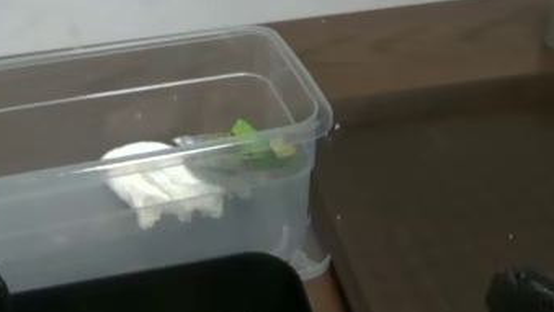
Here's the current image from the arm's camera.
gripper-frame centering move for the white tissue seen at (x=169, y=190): 4 centimetres to the left, 8 centimetres down
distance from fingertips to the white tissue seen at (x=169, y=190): 17 centimetres
